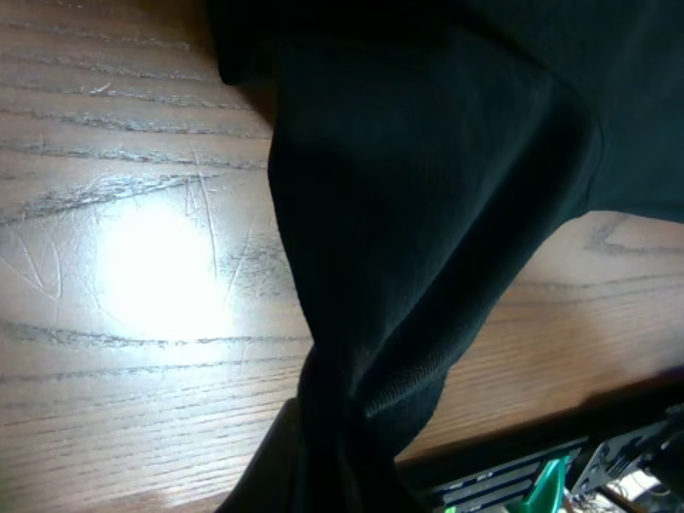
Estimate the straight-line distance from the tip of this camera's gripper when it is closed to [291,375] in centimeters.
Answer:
12.9

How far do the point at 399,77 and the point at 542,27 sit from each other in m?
0.066

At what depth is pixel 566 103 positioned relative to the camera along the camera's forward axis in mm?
201

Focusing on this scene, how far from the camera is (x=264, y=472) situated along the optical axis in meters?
0.063

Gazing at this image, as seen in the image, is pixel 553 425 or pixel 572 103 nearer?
pixel 572 103

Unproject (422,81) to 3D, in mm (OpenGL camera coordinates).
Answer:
(28, 62, -165)

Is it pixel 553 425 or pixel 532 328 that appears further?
pixel 553 425

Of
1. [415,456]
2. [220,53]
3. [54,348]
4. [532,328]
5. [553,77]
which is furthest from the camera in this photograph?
[415,456]

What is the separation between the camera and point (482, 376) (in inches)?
11.34

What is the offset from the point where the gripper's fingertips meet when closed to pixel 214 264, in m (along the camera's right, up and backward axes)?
(-0.043, 0.031, -0.078)

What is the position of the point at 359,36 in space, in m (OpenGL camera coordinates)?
(0.006, 0.071, -0.150)

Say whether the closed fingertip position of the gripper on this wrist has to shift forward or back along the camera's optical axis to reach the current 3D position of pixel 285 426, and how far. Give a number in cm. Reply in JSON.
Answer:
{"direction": "back", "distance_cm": 1.8}

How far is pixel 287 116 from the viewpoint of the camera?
6.05 inches

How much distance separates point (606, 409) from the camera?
0.378m

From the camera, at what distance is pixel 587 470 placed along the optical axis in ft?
1.184

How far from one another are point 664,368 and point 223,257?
0.398 m

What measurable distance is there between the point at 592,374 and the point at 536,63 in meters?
0.253

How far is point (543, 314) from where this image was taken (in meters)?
0.281

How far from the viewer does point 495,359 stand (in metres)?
0.285

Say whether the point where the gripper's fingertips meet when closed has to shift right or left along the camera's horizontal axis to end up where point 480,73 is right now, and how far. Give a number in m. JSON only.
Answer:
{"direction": "right", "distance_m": 0.057}

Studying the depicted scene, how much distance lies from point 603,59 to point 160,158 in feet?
0.601

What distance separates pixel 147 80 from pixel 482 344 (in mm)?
219

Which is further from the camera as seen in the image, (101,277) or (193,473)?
(193,473)

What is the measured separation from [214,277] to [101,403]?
7.3cm

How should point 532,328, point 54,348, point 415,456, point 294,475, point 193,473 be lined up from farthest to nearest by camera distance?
point 415,456, point 532,328, point 193,473, point 54,348, point 294,475

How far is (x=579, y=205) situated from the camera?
236mm

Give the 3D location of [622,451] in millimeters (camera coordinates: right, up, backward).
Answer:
(219, -153, -370)
